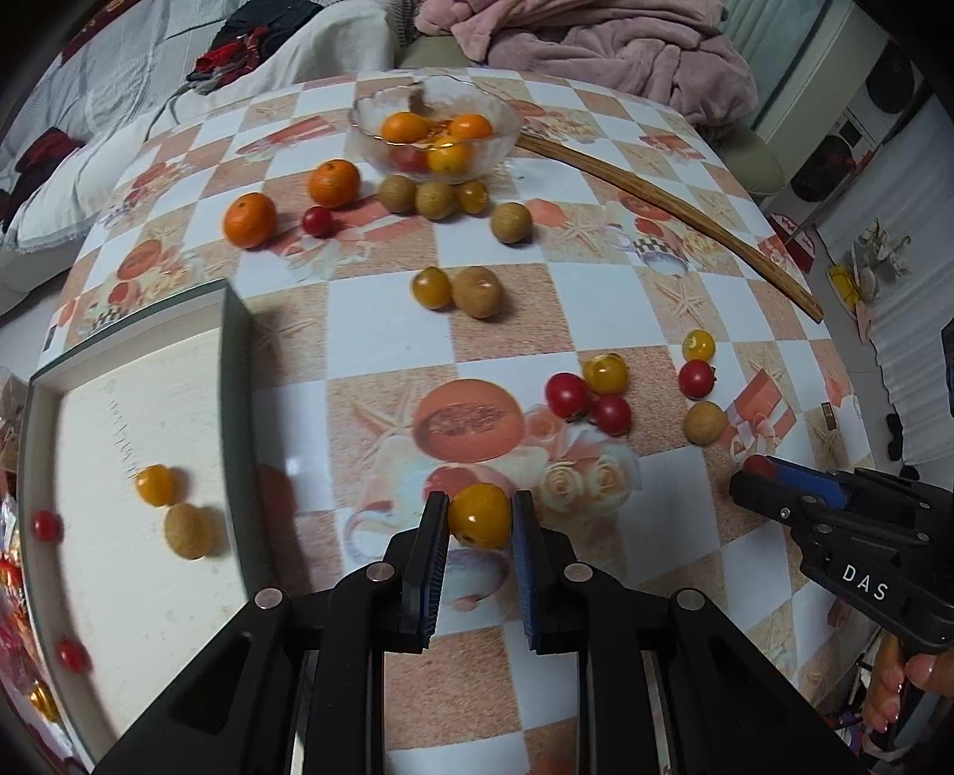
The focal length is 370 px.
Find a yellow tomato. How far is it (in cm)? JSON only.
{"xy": [480, 514], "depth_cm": 10.9}
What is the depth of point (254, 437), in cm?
15.8
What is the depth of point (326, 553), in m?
0.15
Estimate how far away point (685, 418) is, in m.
0.18
